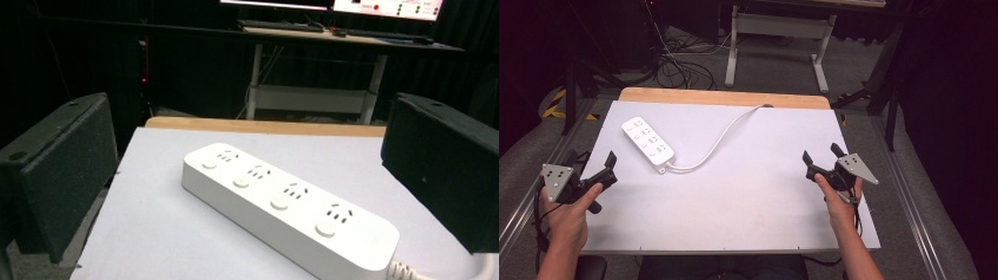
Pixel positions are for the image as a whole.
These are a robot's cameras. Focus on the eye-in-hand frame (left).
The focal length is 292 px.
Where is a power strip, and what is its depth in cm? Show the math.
Location: (288, 215)
Endpoints: (185, 168), (387, 266)
Size in the image = sqrt((387 - 185)**2 + (266 - 168)**2) = 225 px
True size ~ 18.7 cm
Depth = focal length * true size / size in the image = 292 * 18.7 / 225 = 24.3 cm
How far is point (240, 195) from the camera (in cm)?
25.4
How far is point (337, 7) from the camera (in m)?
1.685
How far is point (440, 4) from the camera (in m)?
1.653
